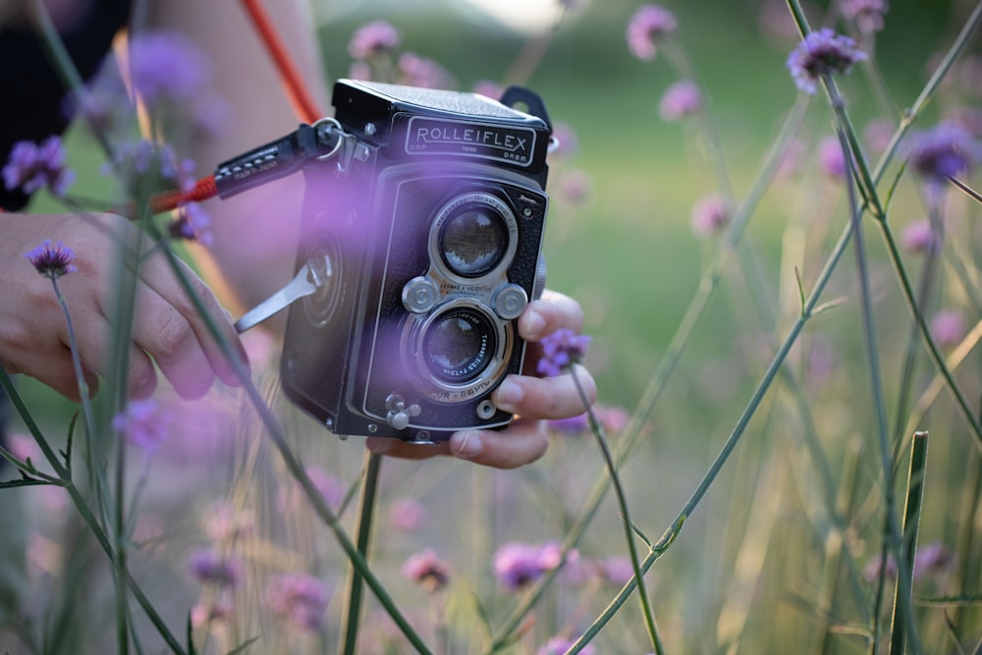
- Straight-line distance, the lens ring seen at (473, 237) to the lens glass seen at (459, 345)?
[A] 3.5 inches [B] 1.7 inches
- [B]
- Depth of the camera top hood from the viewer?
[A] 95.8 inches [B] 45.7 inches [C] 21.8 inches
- [C]
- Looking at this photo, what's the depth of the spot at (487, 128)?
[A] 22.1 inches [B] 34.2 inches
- [A]
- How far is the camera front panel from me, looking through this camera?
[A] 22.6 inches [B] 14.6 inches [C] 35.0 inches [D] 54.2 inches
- [A]
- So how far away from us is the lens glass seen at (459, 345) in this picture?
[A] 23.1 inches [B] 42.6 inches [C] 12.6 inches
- [A]
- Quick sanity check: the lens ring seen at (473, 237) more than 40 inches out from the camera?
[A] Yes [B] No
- [B]
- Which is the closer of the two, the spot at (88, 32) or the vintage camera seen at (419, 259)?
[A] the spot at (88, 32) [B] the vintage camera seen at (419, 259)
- [B]
